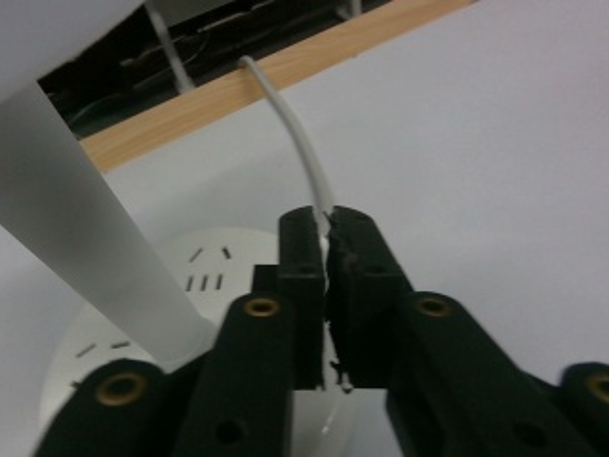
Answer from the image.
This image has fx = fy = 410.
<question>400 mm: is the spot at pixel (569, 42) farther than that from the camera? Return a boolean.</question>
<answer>False</answer>
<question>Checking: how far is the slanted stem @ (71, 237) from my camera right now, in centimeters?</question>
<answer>8.9 cm</answer>
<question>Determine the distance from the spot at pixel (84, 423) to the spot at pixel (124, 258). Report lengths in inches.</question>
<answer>2.3 in</answer>
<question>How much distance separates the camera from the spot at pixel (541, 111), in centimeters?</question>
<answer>23.7 cm</answer>
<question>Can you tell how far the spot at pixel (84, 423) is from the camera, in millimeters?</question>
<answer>49 mm</answer>
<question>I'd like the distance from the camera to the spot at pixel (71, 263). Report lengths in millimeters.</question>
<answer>94 mm</answer>
